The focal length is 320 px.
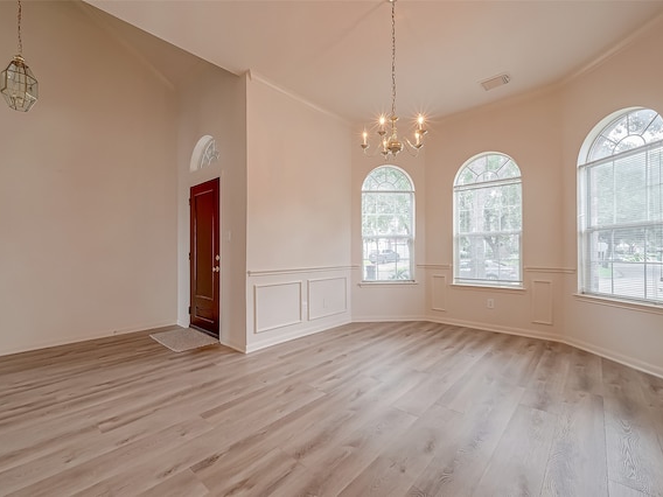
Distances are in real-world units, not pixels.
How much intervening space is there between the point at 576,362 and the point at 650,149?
7.33 feet

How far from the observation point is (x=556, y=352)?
145 inches

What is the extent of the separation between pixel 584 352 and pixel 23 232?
6644 mm

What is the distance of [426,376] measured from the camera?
299 centimetres

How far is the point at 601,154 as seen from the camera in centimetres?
369

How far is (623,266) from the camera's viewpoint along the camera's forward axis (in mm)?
3463

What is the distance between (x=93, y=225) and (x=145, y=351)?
192 cm

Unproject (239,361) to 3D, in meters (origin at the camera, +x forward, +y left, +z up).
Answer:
(3.36, 0.98, -1.20)

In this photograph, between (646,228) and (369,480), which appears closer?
(369,480)

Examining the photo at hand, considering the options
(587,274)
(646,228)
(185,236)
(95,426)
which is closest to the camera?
(95,426)

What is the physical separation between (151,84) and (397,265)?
4744 mm

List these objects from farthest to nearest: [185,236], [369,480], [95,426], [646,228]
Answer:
[185,236] → [646,228] → [95,426] → [369,480]

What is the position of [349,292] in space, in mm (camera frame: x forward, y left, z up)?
(5088, -282, -700)

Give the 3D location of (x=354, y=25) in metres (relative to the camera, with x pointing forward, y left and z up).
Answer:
(2.94, -0.21, 2.07)

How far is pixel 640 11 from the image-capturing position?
9.43 feet

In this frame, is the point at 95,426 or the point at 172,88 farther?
the point at 172,88

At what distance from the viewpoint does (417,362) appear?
335 centimetres

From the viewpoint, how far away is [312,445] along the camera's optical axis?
76.1 inches

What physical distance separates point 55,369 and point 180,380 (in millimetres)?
1411

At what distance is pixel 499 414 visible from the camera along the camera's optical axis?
91.5 inches

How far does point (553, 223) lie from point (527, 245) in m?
0.41

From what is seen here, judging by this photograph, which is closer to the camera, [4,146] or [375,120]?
[4,146]

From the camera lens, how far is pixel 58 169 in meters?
3.91
